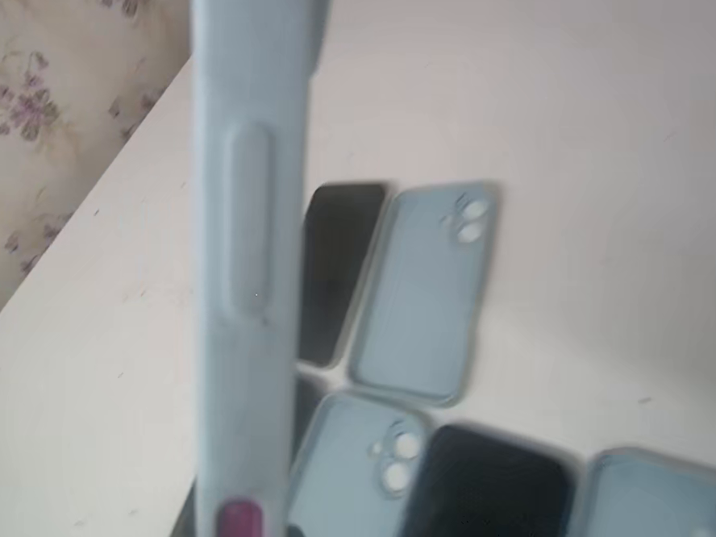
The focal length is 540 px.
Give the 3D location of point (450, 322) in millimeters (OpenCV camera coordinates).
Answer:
(54, 31, 372)

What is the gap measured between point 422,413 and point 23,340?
1.537ft

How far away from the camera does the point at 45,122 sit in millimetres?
657

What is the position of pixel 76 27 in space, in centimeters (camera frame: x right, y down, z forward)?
(-37.8, -30.6, 65.7)

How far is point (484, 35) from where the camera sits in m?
0.501

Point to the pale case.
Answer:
(256,100)

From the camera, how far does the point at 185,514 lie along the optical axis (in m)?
0.367

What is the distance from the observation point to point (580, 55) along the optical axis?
1.458 feet

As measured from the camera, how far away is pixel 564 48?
0.455 m

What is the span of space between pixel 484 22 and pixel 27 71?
54.6 centimetres

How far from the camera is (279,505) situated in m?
0.062

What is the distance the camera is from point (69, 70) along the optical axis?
0.665m

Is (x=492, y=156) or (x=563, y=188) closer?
(x=563, y=188)

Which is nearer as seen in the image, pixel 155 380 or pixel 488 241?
pixel 488 241

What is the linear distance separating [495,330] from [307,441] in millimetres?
133

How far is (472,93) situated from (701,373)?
25.2 centimetres

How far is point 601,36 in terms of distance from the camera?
445 mm
